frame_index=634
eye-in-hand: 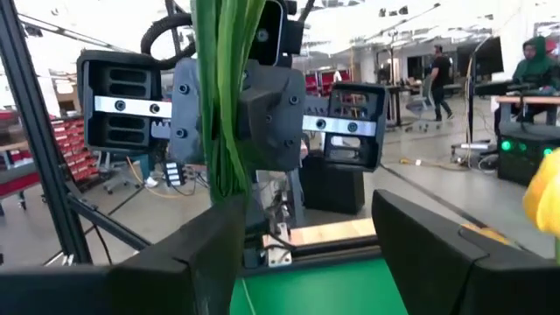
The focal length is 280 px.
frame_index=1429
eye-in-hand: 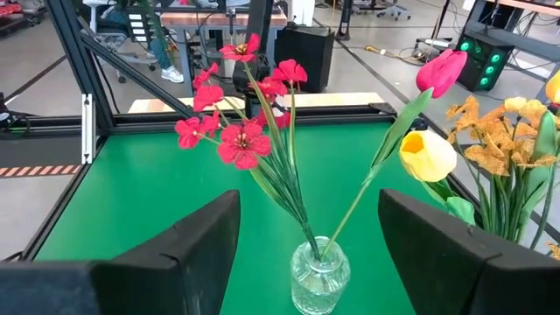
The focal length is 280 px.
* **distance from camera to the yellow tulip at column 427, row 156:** 0.2 meters
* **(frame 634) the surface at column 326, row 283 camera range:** 0.6 meters
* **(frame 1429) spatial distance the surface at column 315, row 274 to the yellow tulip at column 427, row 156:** 0.2 meters
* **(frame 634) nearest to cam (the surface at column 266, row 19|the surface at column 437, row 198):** The surface at column 266, row 19
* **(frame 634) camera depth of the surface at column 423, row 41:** 4.7 meters
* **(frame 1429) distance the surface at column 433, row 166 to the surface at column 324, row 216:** 0.3 meters
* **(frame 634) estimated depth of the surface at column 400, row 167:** 4.0 meters
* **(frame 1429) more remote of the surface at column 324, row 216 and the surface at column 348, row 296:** The surface at column 324, row 216
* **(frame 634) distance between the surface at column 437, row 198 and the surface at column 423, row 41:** 3.0 meters
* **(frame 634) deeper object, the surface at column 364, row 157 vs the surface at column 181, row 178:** The surface at column 181, row 178
